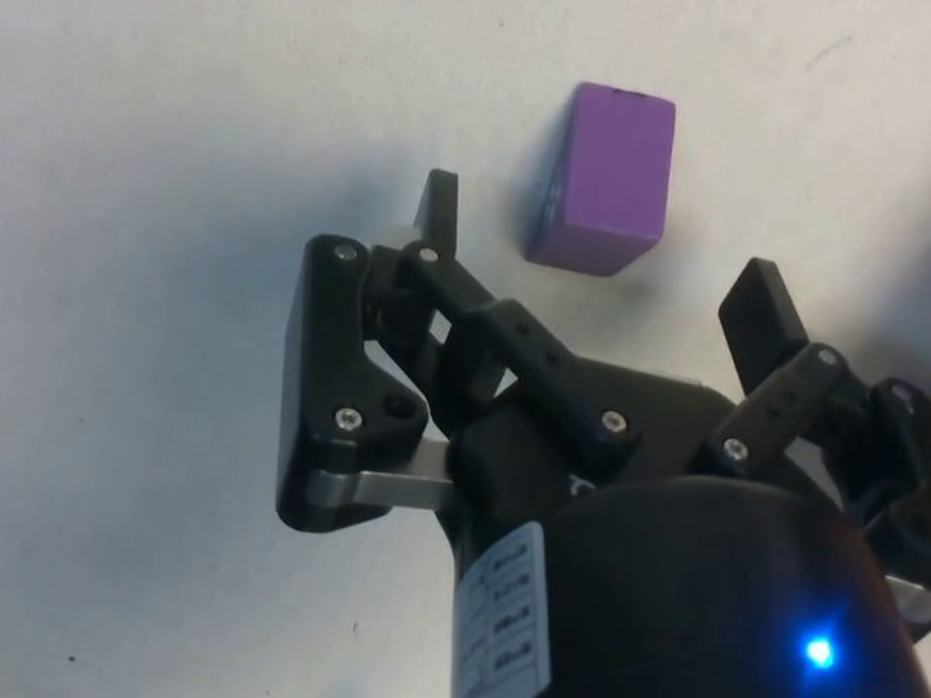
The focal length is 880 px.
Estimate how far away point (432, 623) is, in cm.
38.8
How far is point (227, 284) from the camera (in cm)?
29.0
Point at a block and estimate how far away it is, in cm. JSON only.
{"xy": [604, 197], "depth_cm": 24.4}
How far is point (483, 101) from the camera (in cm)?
25.5
